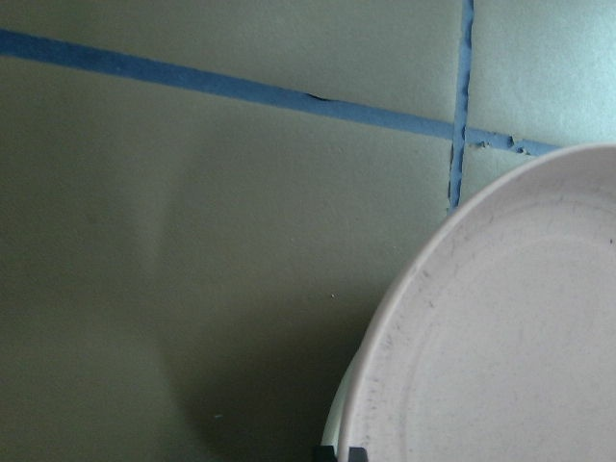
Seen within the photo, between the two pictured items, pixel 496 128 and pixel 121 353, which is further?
pixel 496 128

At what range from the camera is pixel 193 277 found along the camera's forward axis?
0.671 ft

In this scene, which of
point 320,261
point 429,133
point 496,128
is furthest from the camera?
point 496,128

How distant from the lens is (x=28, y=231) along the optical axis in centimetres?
17.4

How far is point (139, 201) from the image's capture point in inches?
7.56

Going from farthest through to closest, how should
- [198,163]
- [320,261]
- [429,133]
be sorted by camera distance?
[429,133] → [320,261] → [198,163]

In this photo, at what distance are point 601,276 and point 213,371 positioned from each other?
0.198 meters

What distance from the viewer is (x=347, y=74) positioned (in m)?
0.235

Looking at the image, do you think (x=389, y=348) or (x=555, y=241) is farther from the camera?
(x=555, y=241)

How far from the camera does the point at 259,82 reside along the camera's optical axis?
0.701 ft

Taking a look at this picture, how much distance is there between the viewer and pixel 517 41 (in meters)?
0.292

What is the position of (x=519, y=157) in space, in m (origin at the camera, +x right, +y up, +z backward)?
(0.140, 0.051, -0.298)

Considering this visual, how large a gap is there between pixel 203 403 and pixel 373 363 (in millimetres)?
84

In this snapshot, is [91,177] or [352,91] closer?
[91,177]

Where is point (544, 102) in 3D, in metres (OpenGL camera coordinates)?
(0.162, 0.090, -0.307)

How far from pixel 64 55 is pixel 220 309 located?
0.409 feet

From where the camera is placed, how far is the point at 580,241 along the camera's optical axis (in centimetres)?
22.2

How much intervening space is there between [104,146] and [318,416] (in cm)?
16.9

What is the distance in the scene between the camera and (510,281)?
212 millimetres

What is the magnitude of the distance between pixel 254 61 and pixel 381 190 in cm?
9.5

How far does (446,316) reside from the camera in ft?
0.665

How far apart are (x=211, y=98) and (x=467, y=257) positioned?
13.6 centimetres

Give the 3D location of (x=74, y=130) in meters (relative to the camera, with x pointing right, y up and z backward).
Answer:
(-0.094, 0.041, -0.179)
